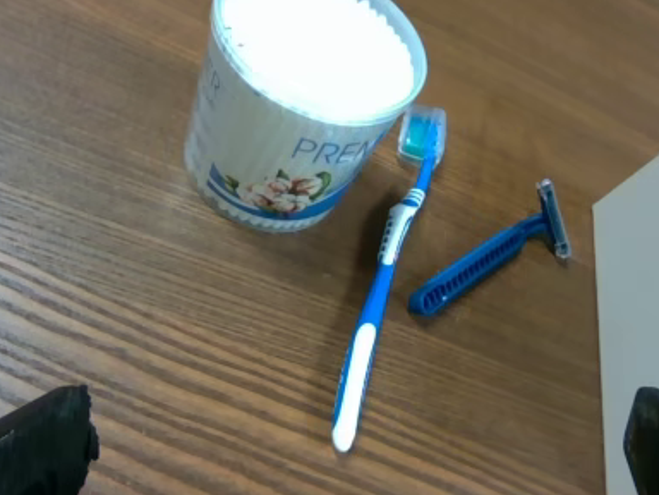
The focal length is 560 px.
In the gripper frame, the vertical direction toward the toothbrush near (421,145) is down.
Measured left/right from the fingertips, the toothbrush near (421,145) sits 0.031 meters right.
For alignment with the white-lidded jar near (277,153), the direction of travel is left.
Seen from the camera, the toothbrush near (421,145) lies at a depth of 0.299 meters.
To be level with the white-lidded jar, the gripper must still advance 0.117 meters.
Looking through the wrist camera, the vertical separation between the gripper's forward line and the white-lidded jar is 0.006 meters up.
